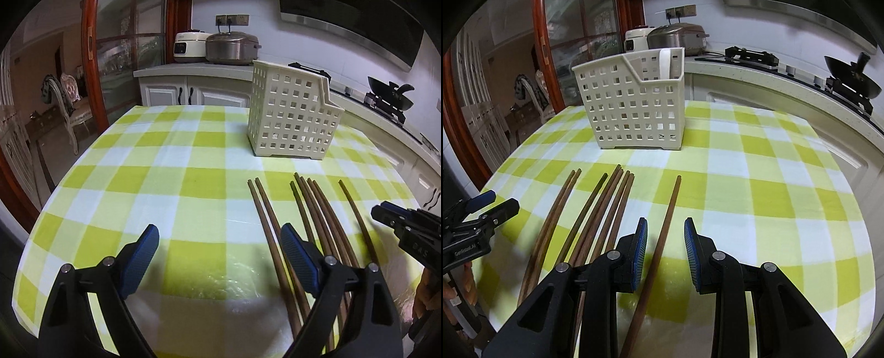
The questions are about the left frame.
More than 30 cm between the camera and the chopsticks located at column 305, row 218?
No.
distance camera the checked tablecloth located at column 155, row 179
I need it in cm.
Roughly 22.5 cm.
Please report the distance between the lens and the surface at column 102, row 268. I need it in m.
Roughly 0.062 m.
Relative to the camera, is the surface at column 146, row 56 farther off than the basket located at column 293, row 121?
Yes.
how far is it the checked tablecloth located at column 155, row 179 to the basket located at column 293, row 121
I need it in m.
Roughly 0.218 m.
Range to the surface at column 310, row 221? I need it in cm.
Roughly 18.3 cm.
